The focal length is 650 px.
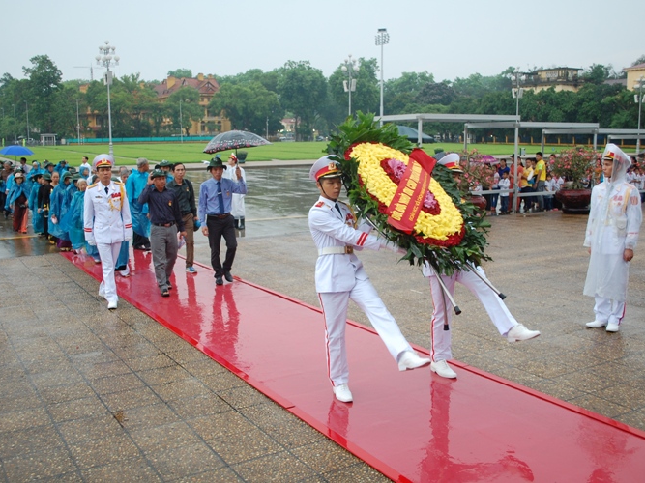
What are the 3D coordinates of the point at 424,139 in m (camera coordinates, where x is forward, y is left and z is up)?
(21.10, -3.29, 3.31)

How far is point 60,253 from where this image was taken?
13114 mm

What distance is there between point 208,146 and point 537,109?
62.7 m

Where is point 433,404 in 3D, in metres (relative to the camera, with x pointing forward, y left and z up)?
(5.45, -0.93, -1.36)

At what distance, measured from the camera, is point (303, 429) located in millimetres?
4978

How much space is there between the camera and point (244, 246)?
13.8 m

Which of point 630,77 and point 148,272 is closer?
point 148,272

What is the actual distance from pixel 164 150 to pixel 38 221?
56973mm

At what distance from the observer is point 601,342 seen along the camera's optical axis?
716 centimetres

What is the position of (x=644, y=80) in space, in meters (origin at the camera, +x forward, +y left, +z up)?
(48.67, -23.86, 11.94)

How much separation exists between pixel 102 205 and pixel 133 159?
45.1 metres

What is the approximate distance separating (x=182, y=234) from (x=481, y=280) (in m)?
5.80

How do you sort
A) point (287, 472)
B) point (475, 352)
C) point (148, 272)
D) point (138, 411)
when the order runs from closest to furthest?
1. point (287, 472)
2. point (138, 411)
3. point (475, 352)
4. point (148, 272)

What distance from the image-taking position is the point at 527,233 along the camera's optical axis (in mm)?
15358

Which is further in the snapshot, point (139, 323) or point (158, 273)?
point (158, 273)

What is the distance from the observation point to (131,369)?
20.9 ft

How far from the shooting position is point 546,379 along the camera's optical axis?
6.05 m

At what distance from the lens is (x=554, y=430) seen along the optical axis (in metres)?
4.90

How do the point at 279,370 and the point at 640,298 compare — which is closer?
the point at 279,370

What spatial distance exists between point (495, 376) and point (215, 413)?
2623 millimetres

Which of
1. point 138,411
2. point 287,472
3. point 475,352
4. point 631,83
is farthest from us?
point 631,83

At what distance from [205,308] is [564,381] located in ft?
15.4

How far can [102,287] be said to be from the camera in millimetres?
9268
